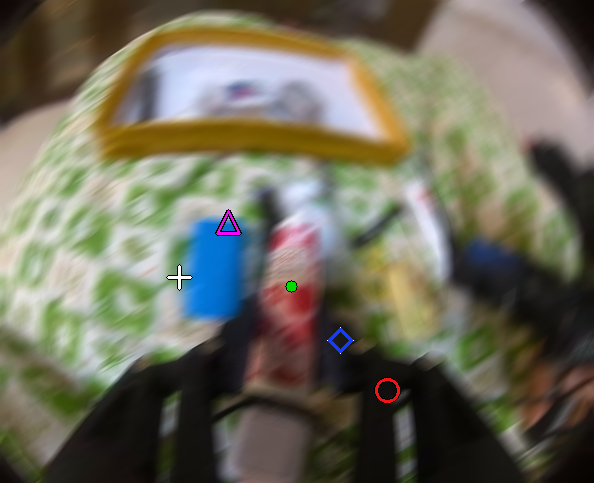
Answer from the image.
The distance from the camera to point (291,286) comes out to 11.4 centimeters.
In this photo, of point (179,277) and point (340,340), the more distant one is point (179,277).
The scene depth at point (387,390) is 5.4 centimeters.
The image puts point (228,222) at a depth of 15.2 centimeters.
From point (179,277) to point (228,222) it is 5.0 centimeters.
